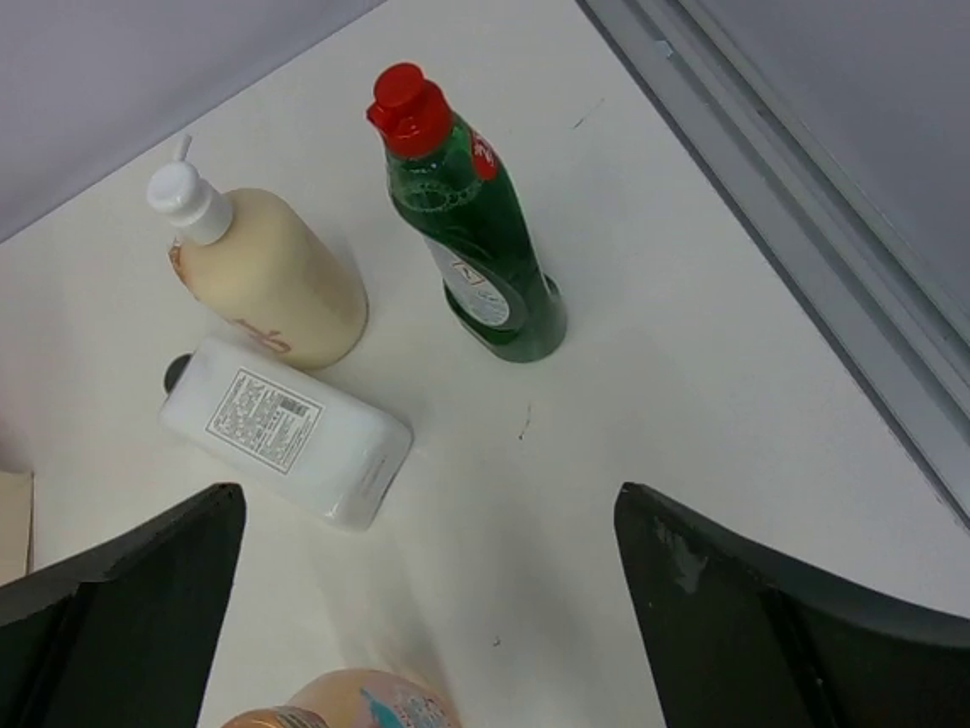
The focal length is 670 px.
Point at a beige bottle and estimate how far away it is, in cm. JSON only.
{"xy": [248, 255], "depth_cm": 36.7}
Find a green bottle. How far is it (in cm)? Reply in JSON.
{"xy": [451, 190], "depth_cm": 28.4}
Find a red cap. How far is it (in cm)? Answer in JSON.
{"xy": [411, 111], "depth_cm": 25.2}
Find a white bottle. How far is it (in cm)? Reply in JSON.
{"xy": [316, 445], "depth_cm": 40.5}
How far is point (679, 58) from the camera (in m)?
0.47
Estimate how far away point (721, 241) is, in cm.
41.2
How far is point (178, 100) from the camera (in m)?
0.60
